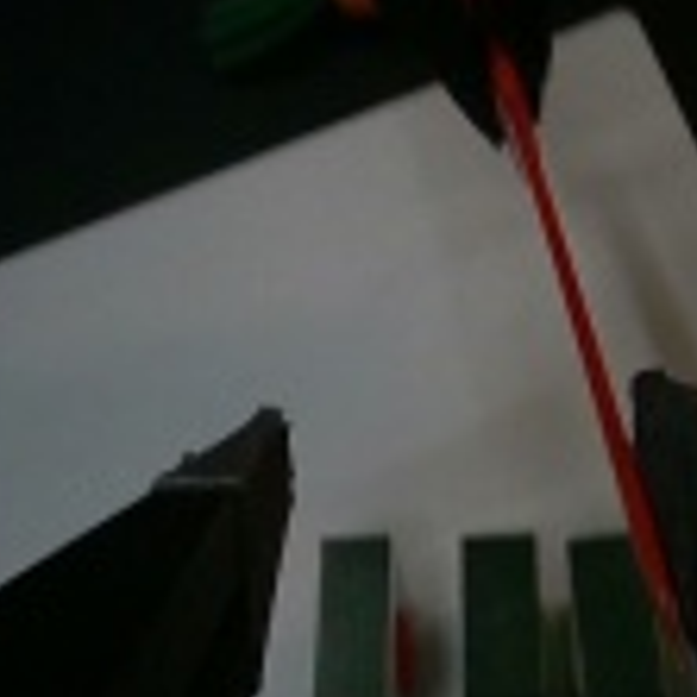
(1) From where this photo was taken, how far away is the spot at (x=197, y=122)?
Solution: 377 mm
(2) Estimate how far the spot at (x=285, y=248) lies from the sushi at (x=492, y=643) in the physical scene.
Solution: 148 mm
(3) Which one is less deep in the scene, the sushi at (x=492, y=643) or the spot at (x=285, y=248)?
Solution: the sushi at (x=492, y=643)
